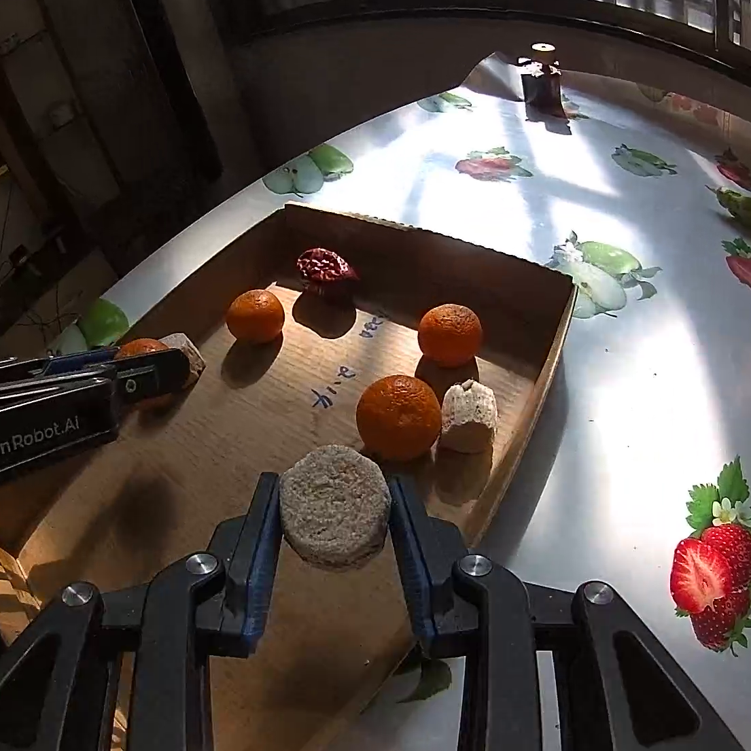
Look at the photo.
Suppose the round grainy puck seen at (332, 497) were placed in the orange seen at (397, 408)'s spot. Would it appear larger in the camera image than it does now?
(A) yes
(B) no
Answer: B
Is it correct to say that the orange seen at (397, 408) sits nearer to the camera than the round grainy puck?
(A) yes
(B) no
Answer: B
